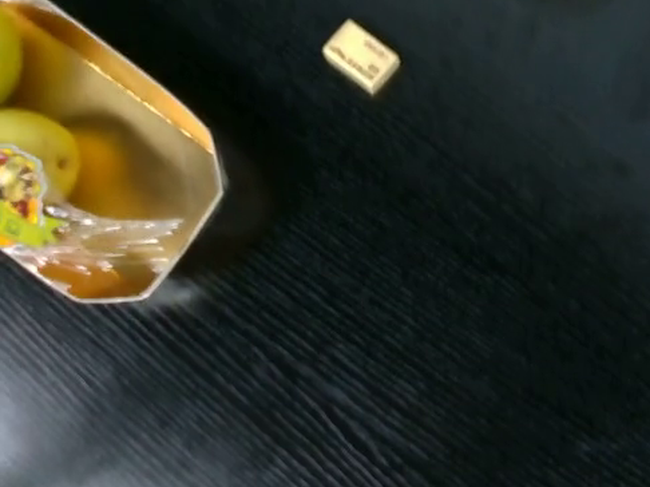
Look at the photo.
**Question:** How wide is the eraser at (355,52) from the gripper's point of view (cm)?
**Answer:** 2.5 cm

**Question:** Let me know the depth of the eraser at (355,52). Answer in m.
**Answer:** 0.427 m

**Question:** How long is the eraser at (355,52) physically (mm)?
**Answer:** 38 mm

